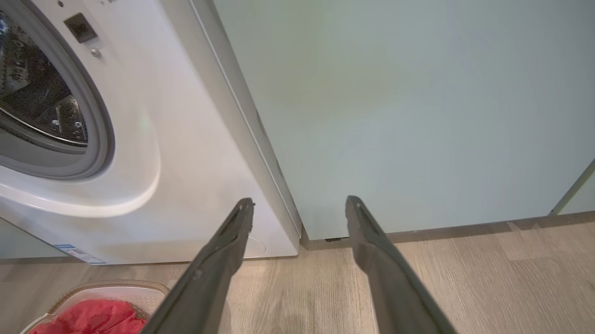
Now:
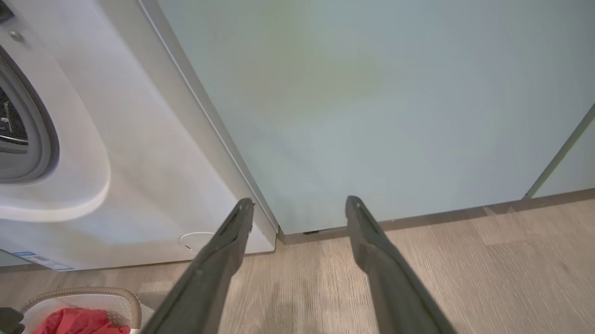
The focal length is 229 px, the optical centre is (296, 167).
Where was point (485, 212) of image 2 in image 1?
[509, 227]
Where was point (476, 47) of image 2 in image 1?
[504, 70]
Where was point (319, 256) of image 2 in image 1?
[340, 263]
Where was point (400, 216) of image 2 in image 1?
[423, 227]
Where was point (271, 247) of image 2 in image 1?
[295, 252]
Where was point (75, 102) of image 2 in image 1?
[137, 111]
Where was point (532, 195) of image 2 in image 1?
[558, 212]
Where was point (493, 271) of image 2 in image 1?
[517, 286]
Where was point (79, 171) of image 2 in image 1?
[129, 172]
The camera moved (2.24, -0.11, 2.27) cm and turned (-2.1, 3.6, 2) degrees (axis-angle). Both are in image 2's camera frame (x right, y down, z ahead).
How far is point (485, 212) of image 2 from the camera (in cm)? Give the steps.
Match in image 1: (509, 227)
Lens distortion: too large to triangulate
Depth ≈ 45.2 cm
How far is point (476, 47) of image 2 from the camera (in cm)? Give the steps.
Match in image 1: (504, 70)
Lens distortion: too large to triangulate
Depth ≈ 18.7 cm
